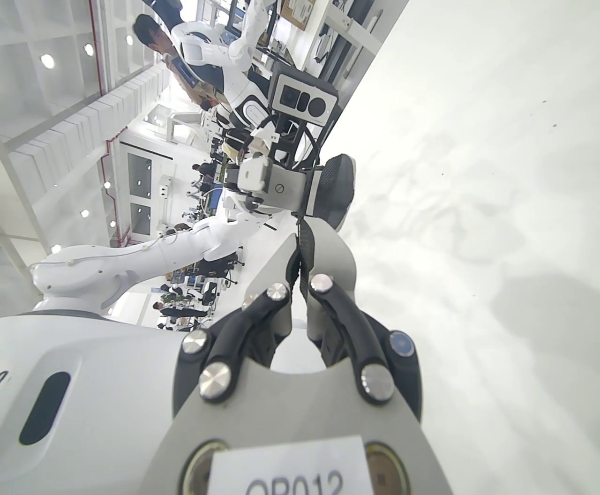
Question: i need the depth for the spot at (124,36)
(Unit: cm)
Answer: Depth: 467.1 cm.

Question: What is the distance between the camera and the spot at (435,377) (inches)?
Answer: Around 8.5 in.

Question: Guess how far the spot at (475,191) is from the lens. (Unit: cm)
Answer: Its depth is about 22.4 cm.

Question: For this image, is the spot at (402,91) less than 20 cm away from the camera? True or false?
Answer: false

